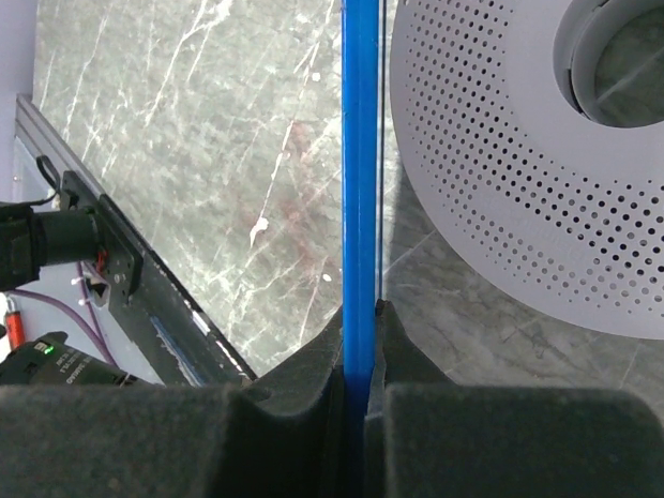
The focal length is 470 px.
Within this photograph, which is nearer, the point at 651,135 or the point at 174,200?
the point at 651,135

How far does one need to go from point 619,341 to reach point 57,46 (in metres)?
0.703

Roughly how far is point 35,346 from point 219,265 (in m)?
0.190

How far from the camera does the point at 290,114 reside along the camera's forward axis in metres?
0.350

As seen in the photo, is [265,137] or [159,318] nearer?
[265,137]

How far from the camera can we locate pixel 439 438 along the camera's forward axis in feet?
0.100

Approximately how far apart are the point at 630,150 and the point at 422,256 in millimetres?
153

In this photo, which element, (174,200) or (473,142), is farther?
(174,200)

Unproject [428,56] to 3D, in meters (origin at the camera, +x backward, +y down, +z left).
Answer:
(-0.192, -0.081, -0.041)

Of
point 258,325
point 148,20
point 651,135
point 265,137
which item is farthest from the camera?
point 148,20

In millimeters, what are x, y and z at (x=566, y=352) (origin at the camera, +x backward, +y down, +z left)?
(-231, 55, -123)

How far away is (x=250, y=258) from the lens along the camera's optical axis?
1.341 feet

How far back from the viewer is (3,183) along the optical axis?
2.628ft

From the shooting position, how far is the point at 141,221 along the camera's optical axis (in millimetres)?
535

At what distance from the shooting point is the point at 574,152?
157mm

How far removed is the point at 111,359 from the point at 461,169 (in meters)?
0.585

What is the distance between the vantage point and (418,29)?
19.4 cm

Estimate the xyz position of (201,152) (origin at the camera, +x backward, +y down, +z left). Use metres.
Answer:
(-0.436, -0.087, 0.116)

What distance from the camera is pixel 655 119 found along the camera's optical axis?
18.9 cm

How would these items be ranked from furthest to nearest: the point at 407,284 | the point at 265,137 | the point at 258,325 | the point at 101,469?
the point at 258,325
the point at 265,137
the point at 407,284
the point at 101,469

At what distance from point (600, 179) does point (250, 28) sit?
304 millimetres

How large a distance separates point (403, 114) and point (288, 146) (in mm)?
165

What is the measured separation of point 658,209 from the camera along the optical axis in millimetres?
140
